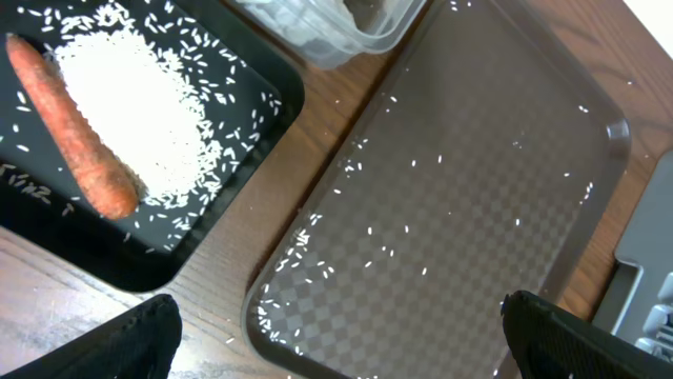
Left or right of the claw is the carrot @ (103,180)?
left
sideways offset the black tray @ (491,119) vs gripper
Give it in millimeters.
right 155 mm
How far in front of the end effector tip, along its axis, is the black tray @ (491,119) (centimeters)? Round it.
~27 cm
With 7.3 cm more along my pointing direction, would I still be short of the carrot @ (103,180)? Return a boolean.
true
